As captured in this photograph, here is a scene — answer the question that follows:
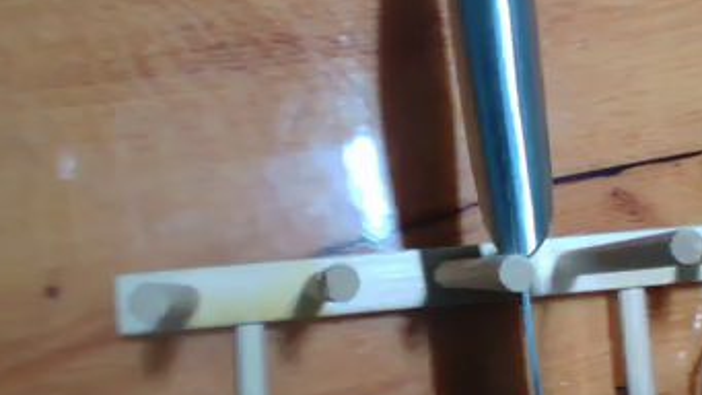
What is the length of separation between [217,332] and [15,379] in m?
0.06

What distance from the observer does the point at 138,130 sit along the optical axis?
28.7cm

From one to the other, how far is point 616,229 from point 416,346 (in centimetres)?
7.8

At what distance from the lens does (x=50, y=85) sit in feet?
0.94

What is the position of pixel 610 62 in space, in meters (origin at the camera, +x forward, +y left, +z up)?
(0.312, -0.087, 0.045)

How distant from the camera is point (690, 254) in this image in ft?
0.86

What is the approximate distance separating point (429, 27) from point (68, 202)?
125 millimetres

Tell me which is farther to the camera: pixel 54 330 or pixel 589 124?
pixel 589 124

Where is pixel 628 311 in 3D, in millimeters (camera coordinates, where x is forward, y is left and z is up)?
(295, -90, -37)

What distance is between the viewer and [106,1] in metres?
0.29

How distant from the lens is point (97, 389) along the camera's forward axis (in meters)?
0.28

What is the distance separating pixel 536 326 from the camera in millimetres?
298

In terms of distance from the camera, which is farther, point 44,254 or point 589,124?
point 589,124

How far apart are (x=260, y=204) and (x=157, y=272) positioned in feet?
0.12

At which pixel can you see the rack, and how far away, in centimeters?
(338,280), 26.7 centimeters

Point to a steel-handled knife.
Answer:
(497,79)

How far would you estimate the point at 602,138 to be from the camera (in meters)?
0.31

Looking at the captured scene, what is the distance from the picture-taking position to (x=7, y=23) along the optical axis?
28.5 cm
